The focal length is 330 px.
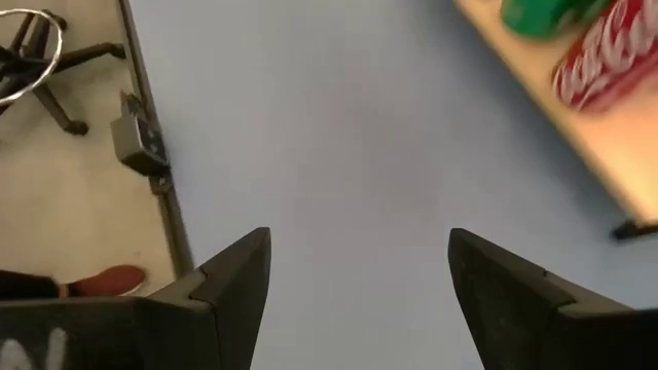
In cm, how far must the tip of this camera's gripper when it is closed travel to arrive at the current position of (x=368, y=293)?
20.3

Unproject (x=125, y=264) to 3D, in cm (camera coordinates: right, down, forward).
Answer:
(-72.5, 27.2, 114.8)

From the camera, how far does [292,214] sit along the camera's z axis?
1.059 ft

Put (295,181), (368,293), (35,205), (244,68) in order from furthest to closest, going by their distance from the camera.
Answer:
(35,205)
(244,68)
(295,181)
(368,293)

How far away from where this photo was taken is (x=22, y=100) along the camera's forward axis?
139.6 cm

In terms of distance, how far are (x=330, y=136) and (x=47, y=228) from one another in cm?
137.4

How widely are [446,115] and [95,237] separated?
131.8 centimetres

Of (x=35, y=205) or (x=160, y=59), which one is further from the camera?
(x=35, y=205)

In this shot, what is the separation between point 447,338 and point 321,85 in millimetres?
282

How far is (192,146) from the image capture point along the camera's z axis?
0.352 metres

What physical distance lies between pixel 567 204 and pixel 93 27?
192.2 centimetres

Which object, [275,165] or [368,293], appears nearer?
[368,293]

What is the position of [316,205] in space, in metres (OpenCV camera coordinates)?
(-0.017, 0.018, 0.325)

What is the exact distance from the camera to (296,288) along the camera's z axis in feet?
0.982

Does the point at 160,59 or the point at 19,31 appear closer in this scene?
the point at 160,59

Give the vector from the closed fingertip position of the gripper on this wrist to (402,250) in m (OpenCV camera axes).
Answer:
(0.053, 0.040, 0.198)

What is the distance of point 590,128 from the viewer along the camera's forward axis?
29.2cm

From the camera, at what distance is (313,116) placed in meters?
0.359

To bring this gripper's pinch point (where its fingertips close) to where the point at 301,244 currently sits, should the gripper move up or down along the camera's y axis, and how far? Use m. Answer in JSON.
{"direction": "down", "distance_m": 0.035}

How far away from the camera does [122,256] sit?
1161mm

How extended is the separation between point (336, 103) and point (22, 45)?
1595 millimetres

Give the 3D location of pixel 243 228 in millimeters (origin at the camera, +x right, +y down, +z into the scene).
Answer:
(-87, 40, 320)

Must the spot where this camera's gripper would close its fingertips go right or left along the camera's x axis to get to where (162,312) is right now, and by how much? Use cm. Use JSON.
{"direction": "left", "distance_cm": 3.7}

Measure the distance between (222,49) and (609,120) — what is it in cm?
40.7

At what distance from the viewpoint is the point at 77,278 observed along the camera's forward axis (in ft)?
3.743

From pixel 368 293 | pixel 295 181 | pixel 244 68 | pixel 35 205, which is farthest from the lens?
pixel 35 205

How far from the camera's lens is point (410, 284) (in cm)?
29.7
